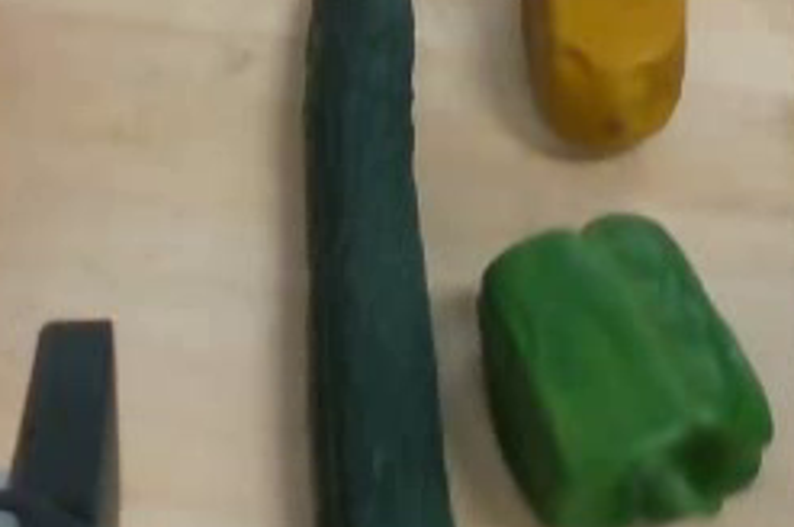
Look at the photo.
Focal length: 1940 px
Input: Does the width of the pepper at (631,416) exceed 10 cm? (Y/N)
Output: N
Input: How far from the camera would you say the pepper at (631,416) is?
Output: approximately 52.6 cm
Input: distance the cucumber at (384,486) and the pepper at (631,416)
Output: approximately 7.0 cm
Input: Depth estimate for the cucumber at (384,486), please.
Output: approximately 53.2 cm
